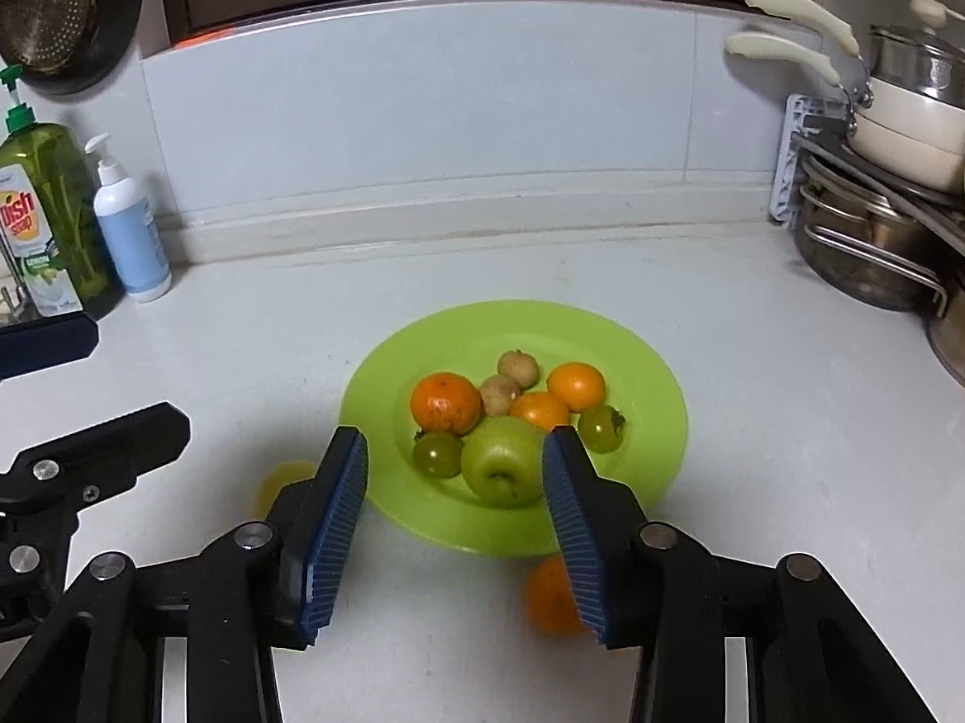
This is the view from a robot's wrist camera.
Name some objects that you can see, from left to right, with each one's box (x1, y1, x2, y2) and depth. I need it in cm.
1. green plate: [340, 300, 687, 556], 38.0 cm
2. orange fruit: [409, 372, 483, 436], 29.5 cm
3. green tomato: [413, 432, 462, 480], 27.8 cm
4. green apple: [461, 416, 544, 508], 24.7 cm
5. orange fruit: [509, 391, 569, 432], 29.3 cm
6. orange fruit: [523, 554, 587, 636], 19.5 cm
7. orange fruit: [546, 362, 606, 413], 30.6 cm
8. green tomato: [578, 404, 625, 453], 28.2 cm
9. stainless steel pot: [796, 155, 953, 310], 38.0 cm

